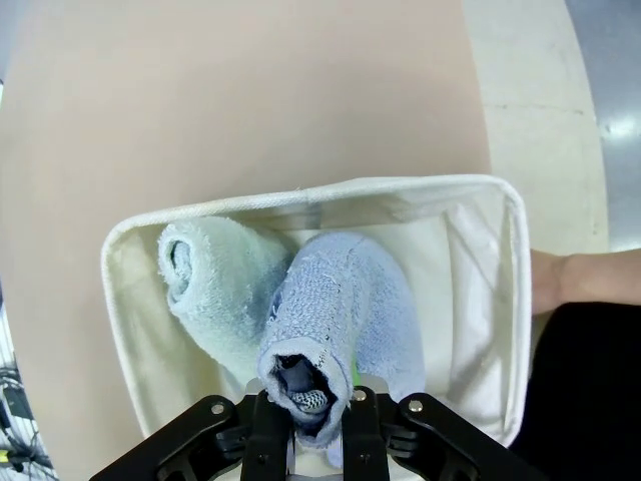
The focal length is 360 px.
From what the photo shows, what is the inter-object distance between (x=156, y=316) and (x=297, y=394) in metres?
0.181

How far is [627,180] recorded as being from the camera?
1228mm

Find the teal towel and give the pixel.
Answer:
[215,281]

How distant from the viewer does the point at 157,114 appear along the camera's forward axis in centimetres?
32.8

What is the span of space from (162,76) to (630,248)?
186.2 cm

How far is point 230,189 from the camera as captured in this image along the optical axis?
0.334 meters

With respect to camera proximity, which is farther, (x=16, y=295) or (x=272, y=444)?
(x=16, y=295)

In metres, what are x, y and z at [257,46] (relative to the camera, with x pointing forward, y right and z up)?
(0.324, -0.064, 0.203)

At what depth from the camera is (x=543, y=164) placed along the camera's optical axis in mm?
1206

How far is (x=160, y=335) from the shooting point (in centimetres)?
24.2

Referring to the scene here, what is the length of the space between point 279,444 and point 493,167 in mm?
1331

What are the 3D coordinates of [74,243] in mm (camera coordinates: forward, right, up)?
(335, -271, 6)

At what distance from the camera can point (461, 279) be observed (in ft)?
1.071

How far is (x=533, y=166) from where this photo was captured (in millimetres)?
1206

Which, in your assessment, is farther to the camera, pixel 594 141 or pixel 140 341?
pixel 594 141

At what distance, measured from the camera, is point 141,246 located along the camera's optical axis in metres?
0.223

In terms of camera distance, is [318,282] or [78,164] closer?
[318,282]
